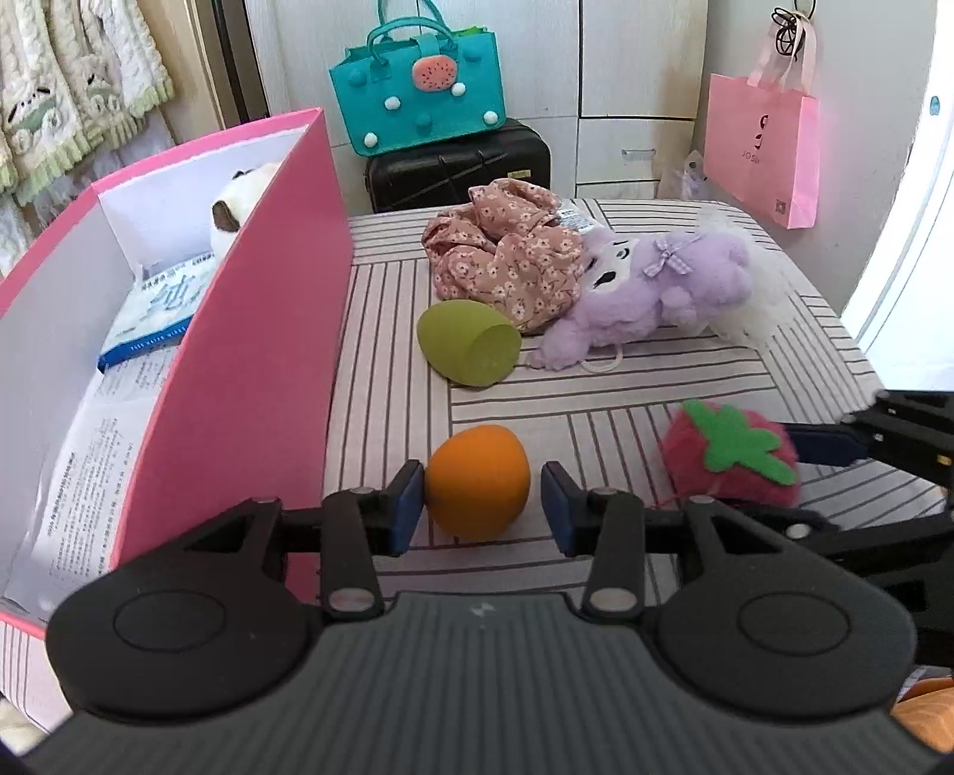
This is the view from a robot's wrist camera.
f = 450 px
Q1. Please compute the straight-line distance between the black suitcase at column 459, row 169 and the teal bag at column 418, row 89.
(A) 0.078 m
(B) 0.172 m
A1. B

Q2. Depth comparison between the white plush toy at column 238, row 206 and the pink paper bag at column 759, row 149: which is farther?
(A) the white plush toy
(B) the pink paper bag
A2. B

Q3. If you measured straight from the purple plush toy at column 661, row 287 to the blue-and-white packet at column 161, row 310 with a ruler, what would you get?
(A) 0.182 m
(B) 0.505 m
(C) 0.303 m
A3. C

Q4. Hey, how wide's the green foam egg?
(A) 0.144 m
(B) 0.072 m
(C) 0.102 m
(D) 0.051 m
A4. D

Q5. From the camera's point of view, which is nearer: the pink box or the purple plush toy at column 661, row 287?
(A) the purple plush toy
(B) the pink box
A5. B

